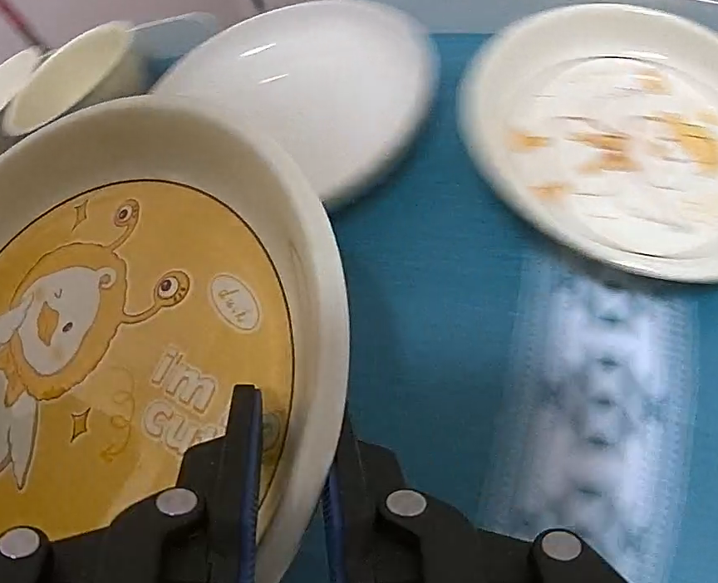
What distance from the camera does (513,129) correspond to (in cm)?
23.6

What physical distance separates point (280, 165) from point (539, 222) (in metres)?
0.12

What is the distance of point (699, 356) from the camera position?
16.8 centimetres

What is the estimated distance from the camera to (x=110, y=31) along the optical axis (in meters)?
0.32

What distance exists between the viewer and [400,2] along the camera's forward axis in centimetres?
27.4

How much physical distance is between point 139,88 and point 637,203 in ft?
1.04

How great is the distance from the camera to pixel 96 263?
0.15 metres

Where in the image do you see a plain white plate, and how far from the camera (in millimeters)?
[307,97], 289 millimeters

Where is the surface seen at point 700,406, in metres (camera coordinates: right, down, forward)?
(0.131, 0.044, 0.159)

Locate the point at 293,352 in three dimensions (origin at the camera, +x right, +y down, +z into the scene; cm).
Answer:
(-1.6, 1.5, 12.2)

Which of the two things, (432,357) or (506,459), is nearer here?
(506,459)

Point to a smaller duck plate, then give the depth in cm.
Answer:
(640, 140), 21.8 cm

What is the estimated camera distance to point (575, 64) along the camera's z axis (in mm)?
248

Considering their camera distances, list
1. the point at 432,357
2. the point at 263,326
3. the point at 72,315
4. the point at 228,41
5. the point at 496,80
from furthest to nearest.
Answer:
the point at 228,41, the point at 496,80, the point at 432,357, the point at 72,315, the point at 263,326

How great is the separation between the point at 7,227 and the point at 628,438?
0.25 meters

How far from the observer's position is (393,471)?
88mm

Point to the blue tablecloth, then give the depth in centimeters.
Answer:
(572,414), 17.3 centimeters

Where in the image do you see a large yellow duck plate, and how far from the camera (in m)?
(100, 322), 0.147 m

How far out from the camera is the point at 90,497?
12.4cm

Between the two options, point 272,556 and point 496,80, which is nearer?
point 272,556
